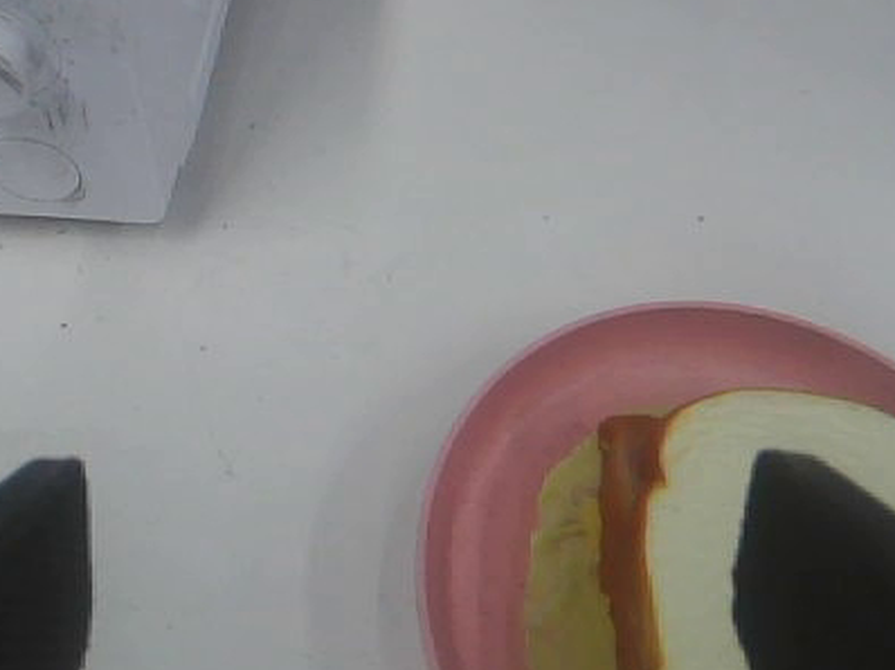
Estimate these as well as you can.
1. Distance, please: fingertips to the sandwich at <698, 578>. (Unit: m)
~0.231 m
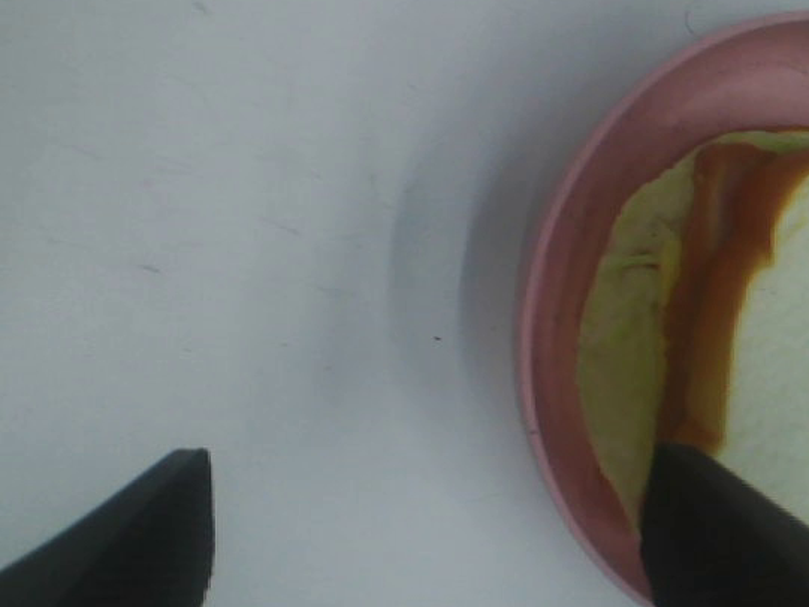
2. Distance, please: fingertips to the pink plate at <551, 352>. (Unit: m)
~0.136 m
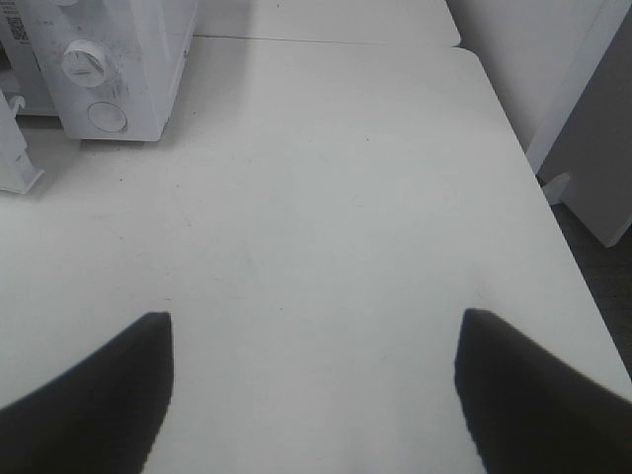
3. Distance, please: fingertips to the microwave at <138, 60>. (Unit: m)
~0.401 m
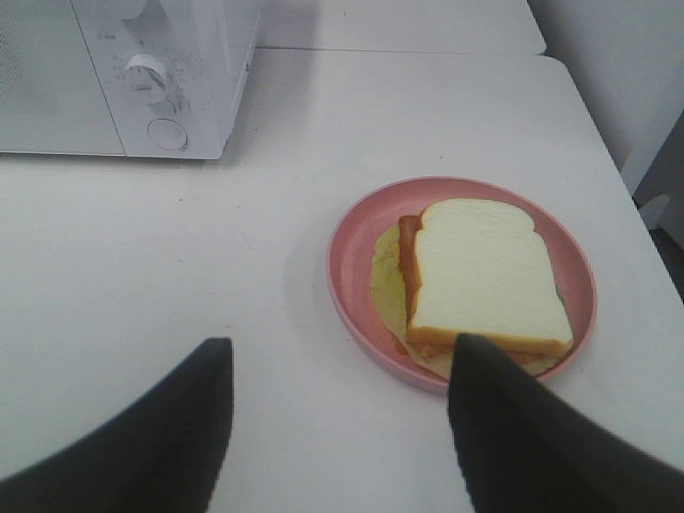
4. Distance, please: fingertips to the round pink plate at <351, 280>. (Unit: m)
~0.308 m
